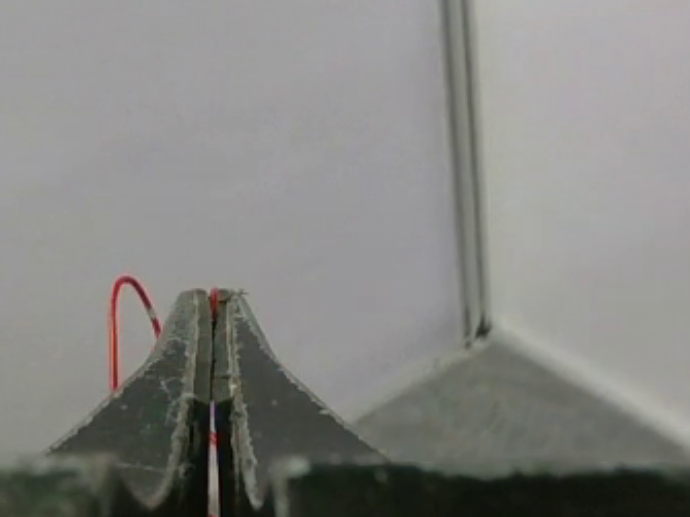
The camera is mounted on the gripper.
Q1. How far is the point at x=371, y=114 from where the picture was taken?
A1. 37.2 in

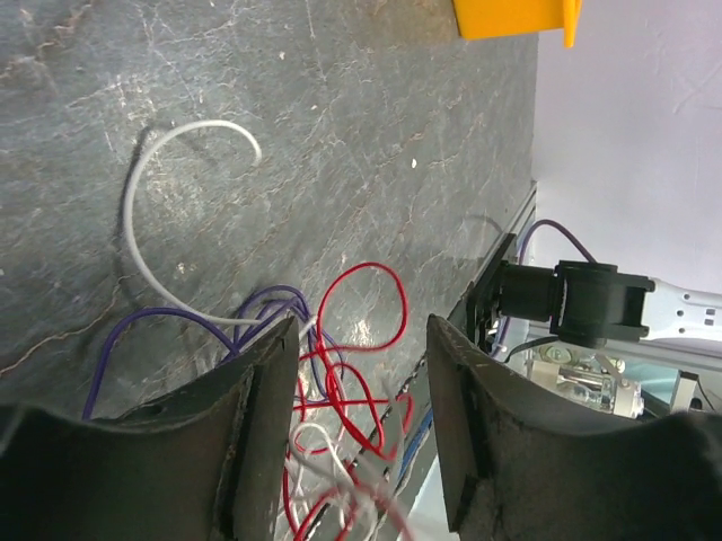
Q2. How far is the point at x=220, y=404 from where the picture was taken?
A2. 3.1 in

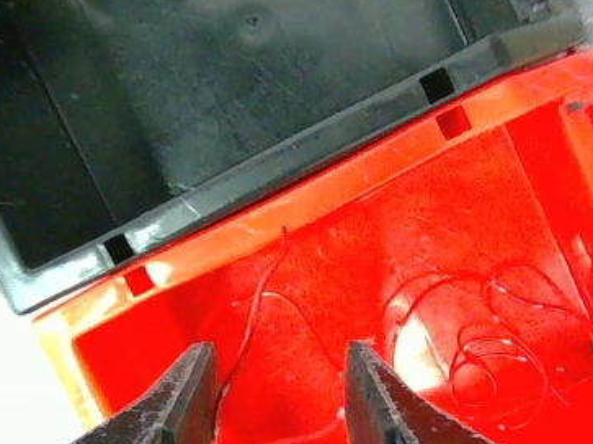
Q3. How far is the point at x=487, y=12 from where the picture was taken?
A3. 8.1 in

